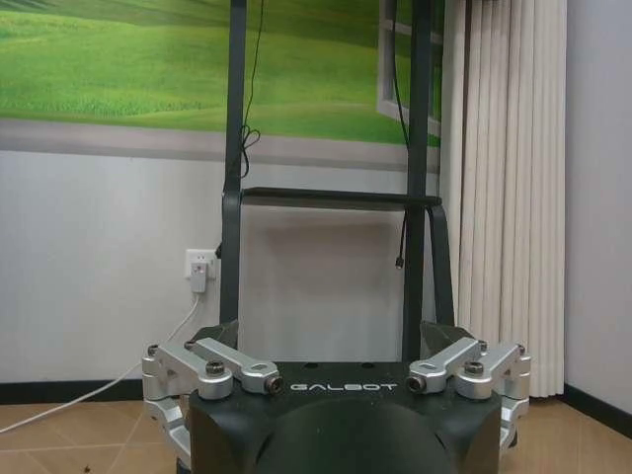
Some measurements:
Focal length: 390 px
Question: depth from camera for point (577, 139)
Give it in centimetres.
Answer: about 111.3 centimetres

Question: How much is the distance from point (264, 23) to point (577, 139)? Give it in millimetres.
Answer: about 971 millimetres

